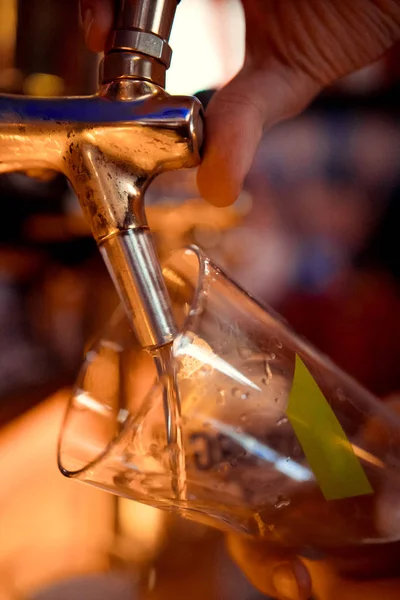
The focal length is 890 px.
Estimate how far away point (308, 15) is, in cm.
41.9
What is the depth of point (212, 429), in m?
0.306
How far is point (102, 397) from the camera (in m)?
0.333
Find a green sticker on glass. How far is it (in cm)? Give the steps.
Position in the image: (324, 439)
Endpoints: (296, 354), (350, 497)
Apparent size = sqrt((350 - 296)**2 + (497 - 354)**2) = 153 px
Actual size ~ 5.4 cm
Distance from the camera = focal length * actual size / apparent size = 890 * 5.4 / 153 = 31.4 cm
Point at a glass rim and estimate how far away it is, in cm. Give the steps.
Position in the image: (181, 331)
Endpoints: (61, 471), (205, 255)
Apparent size = sqrt((205 - 61)**2 + (471 - 255)**2) = 260 px
Actual size ~ 9.3 cm
Distance from the camera = focal length * actual size / apparent size = 890 * 9.3 / 260 = 31.8 cm
